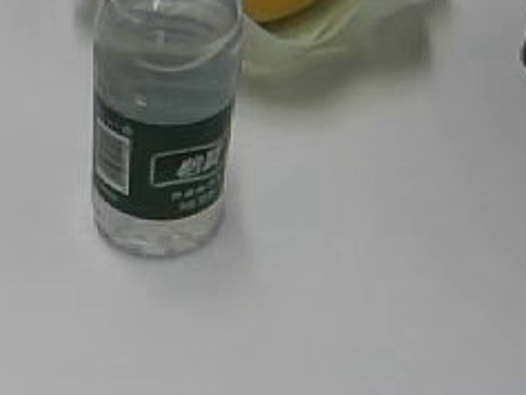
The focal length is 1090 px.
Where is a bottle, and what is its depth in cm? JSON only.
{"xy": [172, 21], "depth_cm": 40.4}
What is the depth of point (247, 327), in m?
0.456
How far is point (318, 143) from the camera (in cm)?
53.7
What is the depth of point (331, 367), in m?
0.442
